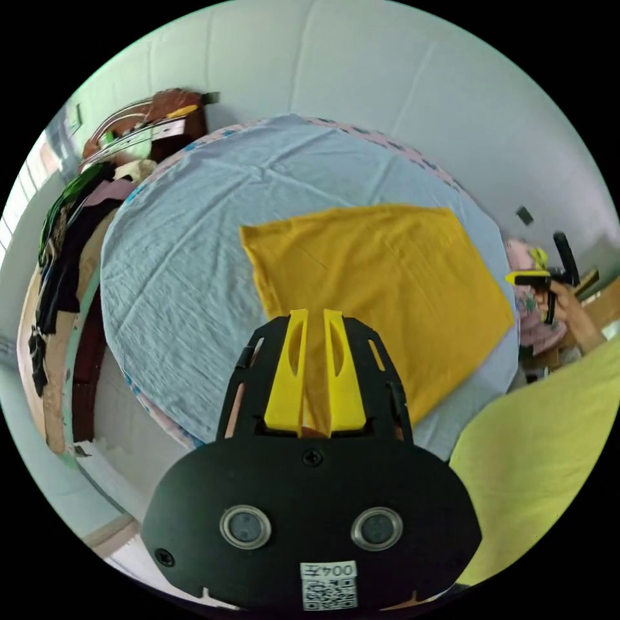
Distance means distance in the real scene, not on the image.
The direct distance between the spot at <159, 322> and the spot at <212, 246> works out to 0.15 metres.
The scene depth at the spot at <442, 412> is 0.24 metres.
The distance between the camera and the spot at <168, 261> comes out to 0.26 metres.
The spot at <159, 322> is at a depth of 0.22 metres.
